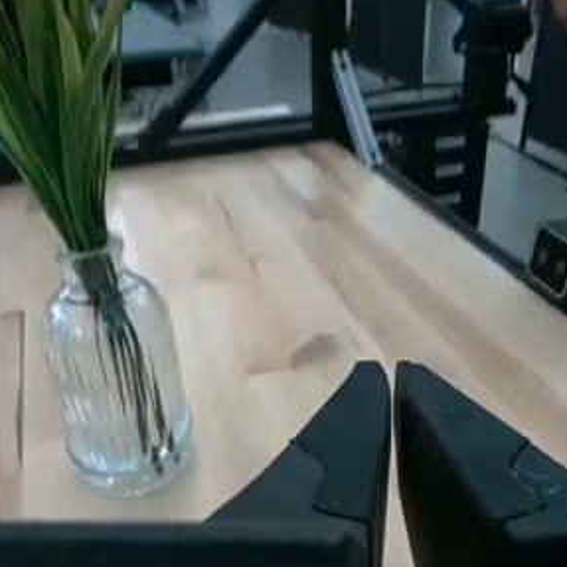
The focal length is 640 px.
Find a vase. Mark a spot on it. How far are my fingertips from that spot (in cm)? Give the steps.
Where the fingertips would meet: at (393, 389), depth ≈ 11.0 cm
Vase: at (111, 350), depth ≈ 28.8 cm
Ahead = object depth - fingertip depth = 28.8 - 11.0 = 17.8 cm
Right of the fingertips ≈ -11.0 cm
Down from the fingertips ≈ 1.4 cm
Total distance = √(ahead² + right² + down²) = √(17.8² + (-11.0)² + 1.4²) = 21.0 cm
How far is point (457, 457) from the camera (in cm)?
7.1
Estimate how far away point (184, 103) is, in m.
0.73
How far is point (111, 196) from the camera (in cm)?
66.0
